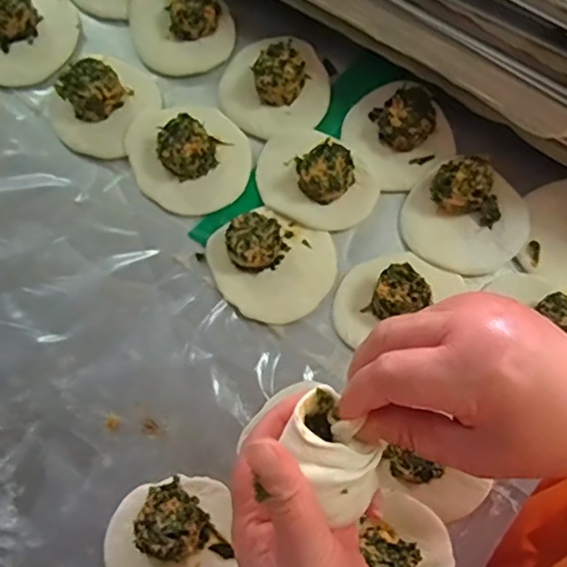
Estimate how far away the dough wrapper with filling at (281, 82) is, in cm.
47.7
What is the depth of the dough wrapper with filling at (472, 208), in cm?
44.5
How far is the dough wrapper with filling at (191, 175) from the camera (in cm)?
46.4
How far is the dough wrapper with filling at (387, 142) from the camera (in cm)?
46.5
